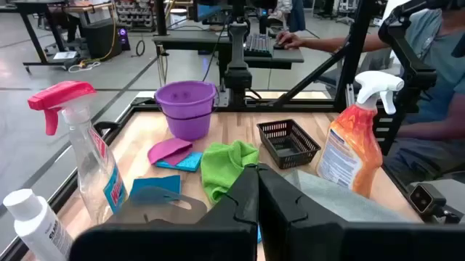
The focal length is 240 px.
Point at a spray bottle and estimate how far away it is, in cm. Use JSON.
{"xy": [351, 159], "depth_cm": 45.4}
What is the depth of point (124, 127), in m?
0.73
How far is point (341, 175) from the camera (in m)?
0.49
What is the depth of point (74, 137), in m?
0.35
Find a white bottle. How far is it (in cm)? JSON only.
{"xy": [39, 228], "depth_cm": 27.8}
